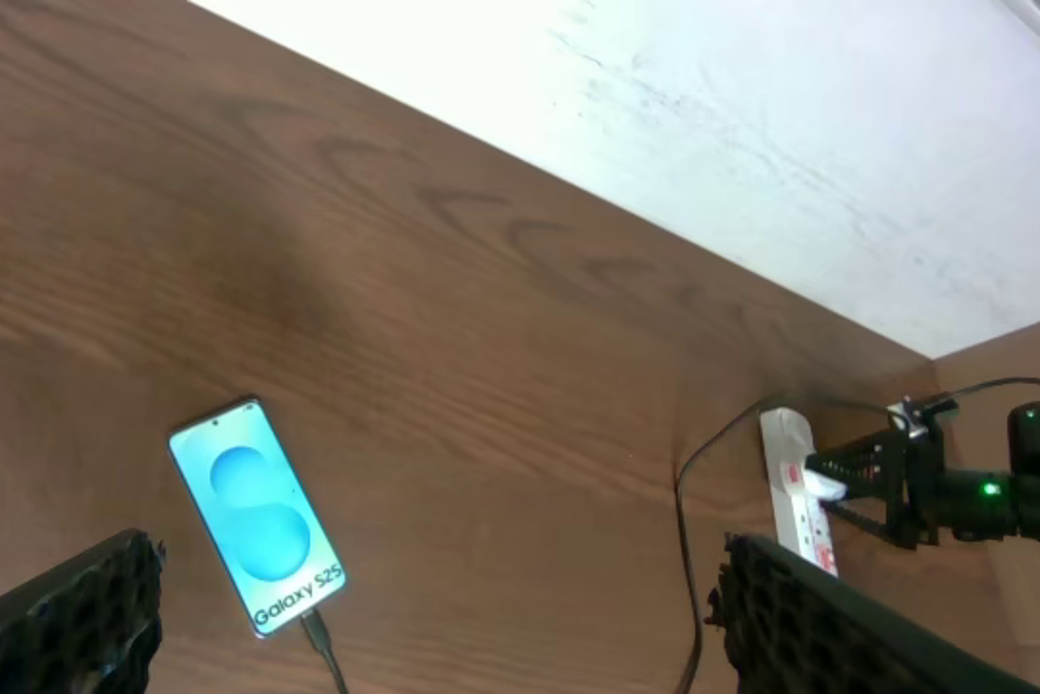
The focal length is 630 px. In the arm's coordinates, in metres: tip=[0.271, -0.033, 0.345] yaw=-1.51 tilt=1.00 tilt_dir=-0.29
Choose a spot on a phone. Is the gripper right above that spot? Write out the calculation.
Phone: pixel (268, 536)
Spot straight below the gripper: (159, 628)
Error right in the image ≈ 0.058 m
Error up in the image ≈ 0.059 m
Image right, in the arm's axes = (cos(yaw), sin(yaw)) = (cos(-1.51), sin(-1.51)) = (0.061, -0.998)
Image up, in the arm's axes = (-sin(yaw), cos(yaw)) = (0.998, 0.061)
Move = error right * image right + error up * image up = 0.058 * (0.061, -0.998) + 0.059 * (0.998, 0.061) = (0.062, -0.054) m
New position = tip + move = (0.271, -0.033) + (0.062, -0.054) = (0.333, -0.087) m
Distance to move = sqrt(0.062^2 + (-0.054)^2) = 0.082 m
Lined up (within 0.02 m)? 0.082 >= 0.02, so no
